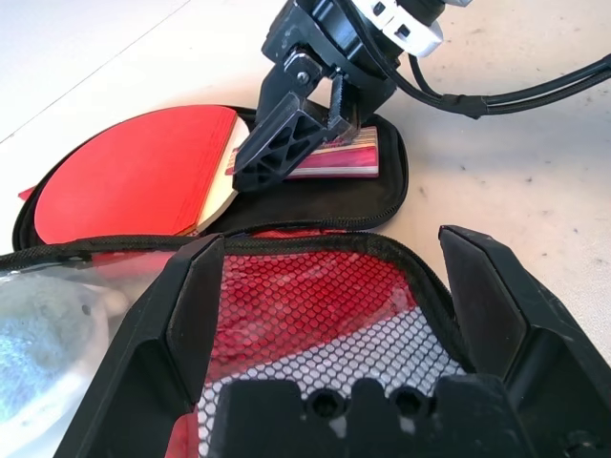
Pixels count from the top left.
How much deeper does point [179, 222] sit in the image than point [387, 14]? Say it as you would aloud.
four centimetres
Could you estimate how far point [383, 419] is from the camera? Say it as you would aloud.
six centimetres
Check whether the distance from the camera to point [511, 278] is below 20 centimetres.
yes
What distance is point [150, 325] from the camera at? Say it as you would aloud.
eight centimetres
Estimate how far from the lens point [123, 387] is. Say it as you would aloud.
seven centimetres
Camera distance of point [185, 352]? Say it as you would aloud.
eight centimetres
